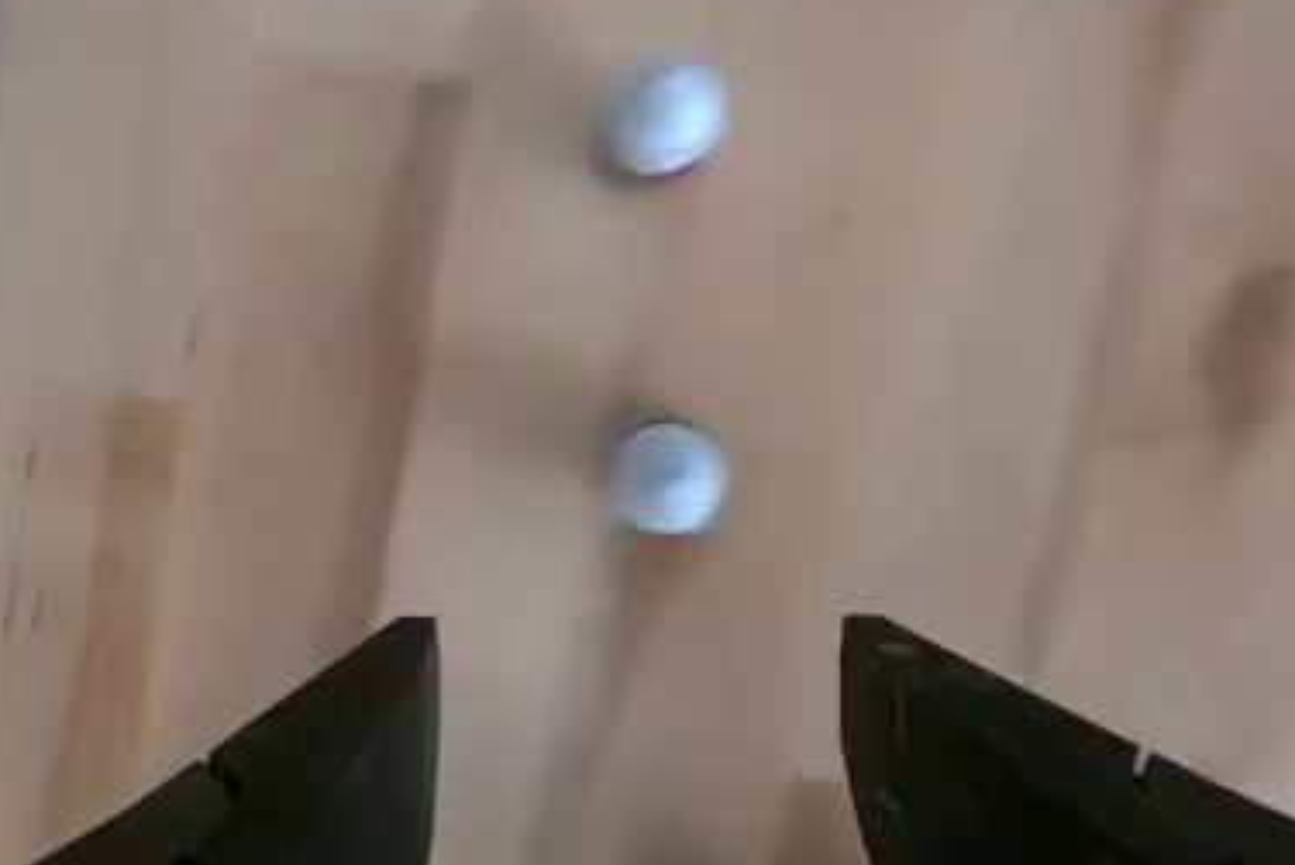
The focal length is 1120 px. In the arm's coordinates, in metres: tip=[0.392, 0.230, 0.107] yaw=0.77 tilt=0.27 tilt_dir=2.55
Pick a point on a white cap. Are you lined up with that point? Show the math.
White cap: at (669, 463)
Spot straight below the gripper: (631, 511)
Error right in the picture ≈ 0.005 m
Error up in the picture ≈ 0.013 m
Picture right, in the arm's axes = (cos(yaw), sin(yaw)) = (cos(0.77), sin(0.77)) = (0.718, 0.696)
Picture up, in the arm's axes = (-sin(yaw), cos(yaw)) = (-0.696, 0.718)
Move = error right · picture right + error up · picture up = 0.005 · (0.718, 0.696) + 0.013 · (-0.696, 0.718) = (-0.005, 0.013) m
Goal = tip + move = (0.392, 0.230) + (-0.005, 0.013) = (0.387, 0.243) m
Distance to move = √((-0.005)² + 0.013²) = 0.014 m
Lined up (within 0.02 m)? 0.014 < 0.02, so yes
